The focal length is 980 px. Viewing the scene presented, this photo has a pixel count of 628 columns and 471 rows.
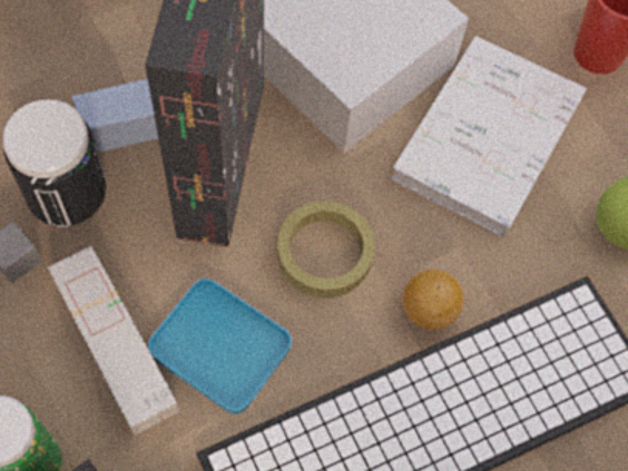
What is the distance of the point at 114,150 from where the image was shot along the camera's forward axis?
1069 millimetres

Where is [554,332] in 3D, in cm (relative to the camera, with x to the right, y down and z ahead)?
(23.8, 9.7, 98.9)

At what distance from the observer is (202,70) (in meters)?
0.746

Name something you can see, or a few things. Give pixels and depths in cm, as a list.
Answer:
- box (113, 340): 94.2 cm
- block (13, 252): 97.0 cm
- keyboard (422, 426): 93.8 cm

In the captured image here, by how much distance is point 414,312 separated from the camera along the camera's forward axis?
964mm

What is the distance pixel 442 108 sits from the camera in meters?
1.081

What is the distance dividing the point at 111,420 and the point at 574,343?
0.460 meters

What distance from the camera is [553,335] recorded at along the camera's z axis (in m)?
0.985

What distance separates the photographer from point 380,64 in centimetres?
102.7

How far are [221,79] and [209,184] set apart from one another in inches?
6.13

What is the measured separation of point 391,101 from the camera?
106.9cm

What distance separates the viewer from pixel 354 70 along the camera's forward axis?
3.353 ft

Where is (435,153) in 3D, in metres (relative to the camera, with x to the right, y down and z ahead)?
(0.129, -0.087, 1.057)

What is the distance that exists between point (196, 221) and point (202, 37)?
0.264 m
